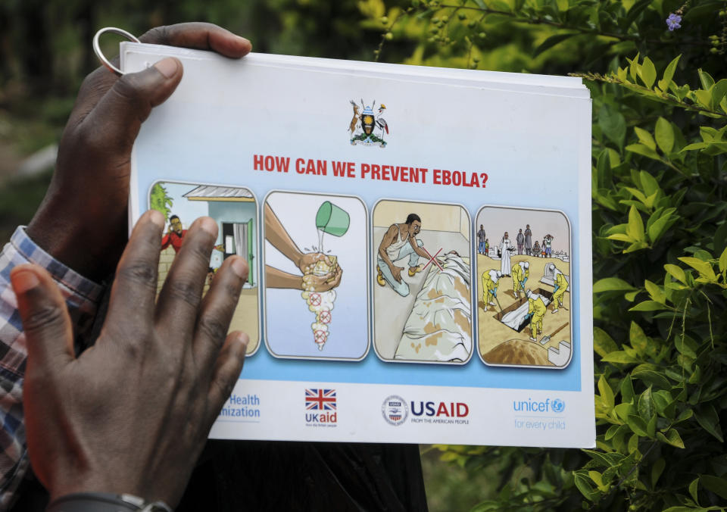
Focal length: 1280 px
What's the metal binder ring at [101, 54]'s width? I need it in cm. 2.7cm
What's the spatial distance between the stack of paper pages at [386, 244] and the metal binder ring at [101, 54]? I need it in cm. 20.2cm
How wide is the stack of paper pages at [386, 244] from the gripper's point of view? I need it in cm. 26.7cm
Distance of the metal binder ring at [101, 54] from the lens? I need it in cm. 74.5cm
